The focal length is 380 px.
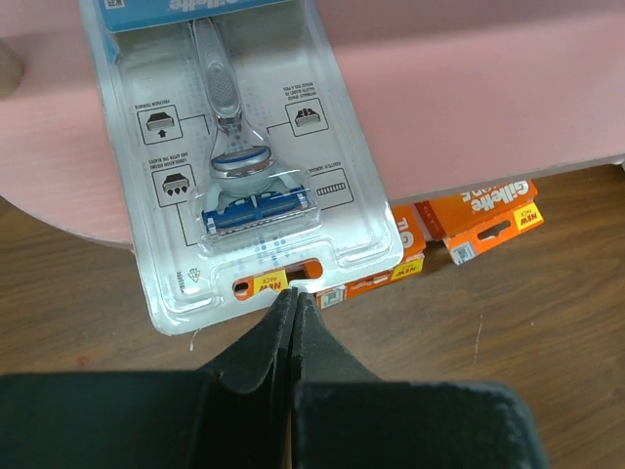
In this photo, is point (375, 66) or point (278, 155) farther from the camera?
point (375, 66)

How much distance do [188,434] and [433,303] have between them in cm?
35.0

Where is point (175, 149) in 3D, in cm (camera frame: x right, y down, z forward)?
(-5.8, -3.6, 15.4)

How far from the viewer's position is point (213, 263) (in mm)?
144

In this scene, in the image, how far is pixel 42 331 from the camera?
31.3cm

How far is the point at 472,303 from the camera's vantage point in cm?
36.3

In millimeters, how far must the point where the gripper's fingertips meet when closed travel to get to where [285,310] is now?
28

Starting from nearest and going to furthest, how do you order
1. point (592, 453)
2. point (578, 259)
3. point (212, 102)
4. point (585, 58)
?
point (212, 102), point (585, 58), point (592, 453), point (578, 259)

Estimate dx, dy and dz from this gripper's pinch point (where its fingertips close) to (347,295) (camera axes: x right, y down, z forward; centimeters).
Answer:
(3.2, 2.4, 17.4)

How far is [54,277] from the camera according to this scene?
0.32m

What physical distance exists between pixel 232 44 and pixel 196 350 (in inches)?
9.78

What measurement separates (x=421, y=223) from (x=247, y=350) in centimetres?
27.6

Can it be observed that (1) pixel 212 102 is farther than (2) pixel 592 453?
No

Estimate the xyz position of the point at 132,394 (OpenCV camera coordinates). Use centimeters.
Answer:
(-1.6, 1.3, 3.2)

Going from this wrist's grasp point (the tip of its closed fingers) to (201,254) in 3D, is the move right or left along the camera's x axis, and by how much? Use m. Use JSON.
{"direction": "left", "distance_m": 0.036}

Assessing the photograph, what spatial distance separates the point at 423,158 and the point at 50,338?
0.33 metres

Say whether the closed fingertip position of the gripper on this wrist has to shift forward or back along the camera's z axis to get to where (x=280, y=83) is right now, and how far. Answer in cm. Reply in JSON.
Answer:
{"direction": "forward", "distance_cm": 2.0}

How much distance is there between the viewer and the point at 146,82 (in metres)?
0.16

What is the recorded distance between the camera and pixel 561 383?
356 mm

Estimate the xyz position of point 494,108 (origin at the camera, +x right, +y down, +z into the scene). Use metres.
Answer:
(0.085, -0.062, 0.183)

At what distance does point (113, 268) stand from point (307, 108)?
253mm

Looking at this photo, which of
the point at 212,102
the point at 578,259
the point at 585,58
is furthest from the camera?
the point at 578,259

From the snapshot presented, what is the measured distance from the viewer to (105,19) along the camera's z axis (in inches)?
6.00

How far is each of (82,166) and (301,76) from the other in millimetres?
99

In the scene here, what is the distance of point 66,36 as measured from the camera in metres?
0.16

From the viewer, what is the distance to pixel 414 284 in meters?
0.36
